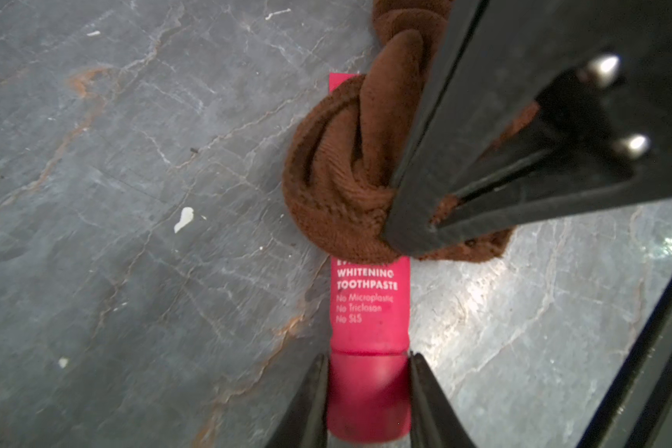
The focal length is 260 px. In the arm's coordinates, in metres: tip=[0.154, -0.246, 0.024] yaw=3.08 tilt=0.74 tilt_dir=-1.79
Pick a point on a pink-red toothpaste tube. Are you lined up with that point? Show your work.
Pink-red toothpaste tube: at (369, 304)
Spot straight below the gripper: (361, 353)
Gap right in the picture ≈ -0.001 m
Gap up in the picture ≈ 0.021 m
Picture right, in the arm's axes = (cos(yaw), sin(yaw)) = (cos(3.08), sin(3.08)) = (-0.998, 0.062)
Picture up, in the arm's axes = (-sin(yaw), cos(yaw)) = (-0.062, -0.998)
Move = gap right × picture right + gap up × picture up = -0.001 × (-0.998, 0.062) + 0.021 × (-0.062, -0.998) = (0.000, -0.021) m
Target = tip + move = (0.154, -0.246) + (0.000, -0.021) = (0.154, -0.267) m
Length of the move = √(0.000² + (-0.021)²) = 0.021 m
Lined up (within 0.02 m)? 0.021 ≥ 0.02, so no
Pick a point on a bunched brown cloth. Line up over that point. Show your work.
Bunched brown cloth: at (340, 176)
Spot straight below the gripper: (361, 353)
Gap right in the picture ≈ -0.013 m
Gap up in the picture ≈ 0.058 m
Picture right, in the arm's axes = (cos(yaw), sin(yaw)) = (cos(3.08), sin(3.08)) = (-0.998, 0.062)
Picture up, in the arm's axes = (-sin(yaw), cos(yaw)) = (-0.062, -0.998)
Move = gap right × picture right + gap up × picture up = -0.013 × (-0.998, 0.062) + 0.058 × (-0.062, -0.998) = (0.009, -0.059) m
Target = tip + move = (0.154, -0.246) + (0.009, -0.059) = (0.163, -0.305) m
Length of the move = √(0.009² + (-0.059)²) = 0.060 m
Lined up already (within 0.02 m)? 0.060 ≥ 0.02, so no
